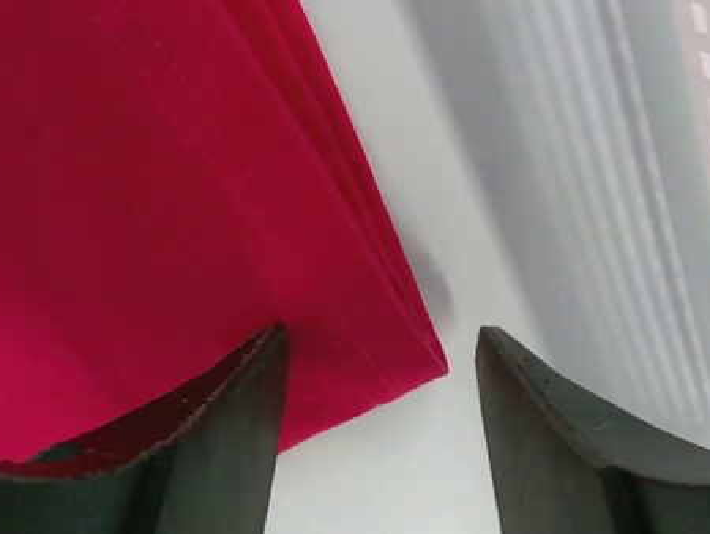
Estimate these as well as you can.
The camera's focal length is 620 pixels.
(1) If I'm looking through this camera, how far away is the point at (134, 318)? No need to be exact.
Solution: 14 centimetres.
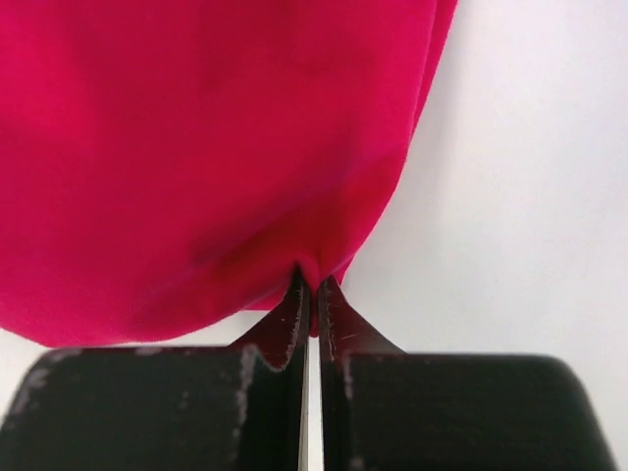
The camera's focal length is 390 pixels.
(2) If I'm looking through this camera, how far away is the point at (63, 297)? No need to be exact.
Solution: 15 centimetres.
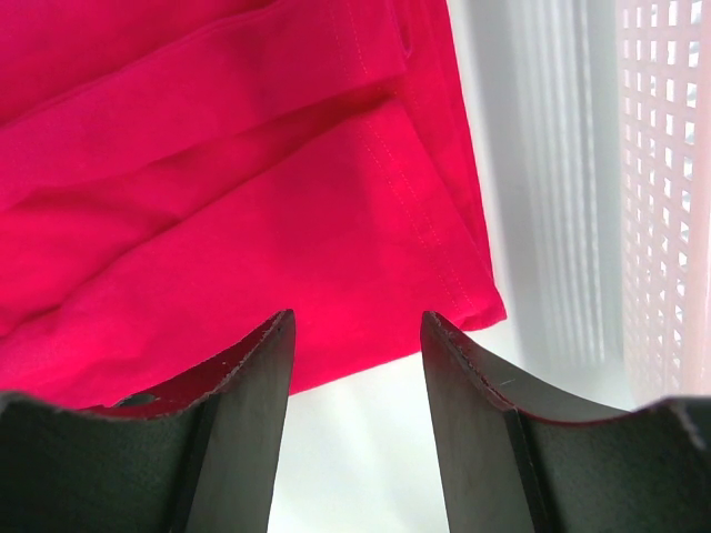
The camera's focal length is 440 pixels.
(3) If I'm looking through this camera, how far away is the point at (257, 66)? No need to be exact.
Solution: 17 centimetres.
